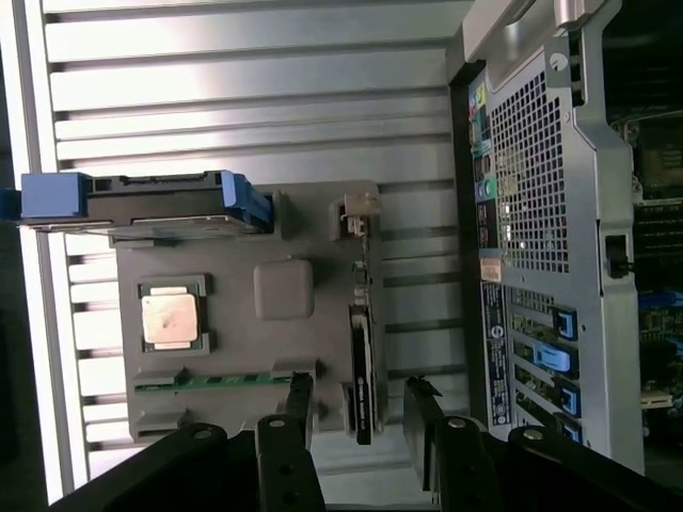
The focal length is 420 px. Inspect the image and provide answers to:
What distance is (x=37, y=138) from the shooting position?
1.135 feet

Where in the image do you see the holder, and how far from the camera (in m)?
(310, 229), 0.350 m

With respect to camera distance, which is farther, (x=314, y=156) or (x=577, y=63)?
(x=314, y=156)

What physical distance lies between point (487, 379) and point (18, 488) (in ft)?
4.77

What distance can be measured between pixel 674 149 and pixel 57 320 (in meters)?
0.53

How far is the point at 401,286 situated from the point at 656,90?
0.26 meters

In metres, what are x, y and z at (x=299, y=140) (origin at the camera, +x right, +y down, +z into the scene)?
(-0.035, -0.101, 0.353)

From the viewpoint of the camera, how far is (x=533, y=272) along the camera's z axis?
0.841 ft

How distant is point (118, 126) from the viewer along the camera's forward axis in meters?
0.35

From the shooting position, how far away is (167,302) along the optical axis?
330 mm

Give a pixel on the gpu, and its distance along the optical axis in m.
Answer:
(363, 364), 0.278 m

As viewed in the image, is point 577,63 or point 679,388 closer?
point 577,63

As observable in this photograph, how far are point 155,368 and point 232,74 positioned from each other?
0.827 feet

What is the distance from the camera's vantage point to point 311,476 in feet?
0.26

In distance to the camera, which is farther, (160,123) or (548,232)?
(160,123)

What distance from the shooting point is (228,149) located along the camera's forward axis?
1.154 ft

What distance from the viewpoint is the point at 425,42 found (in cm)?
35.2

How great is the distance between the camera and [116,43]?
0.35 metres

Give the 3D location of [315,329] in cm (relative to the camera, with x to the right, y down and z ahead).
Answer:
(-2.1, 5.7, 35.3)
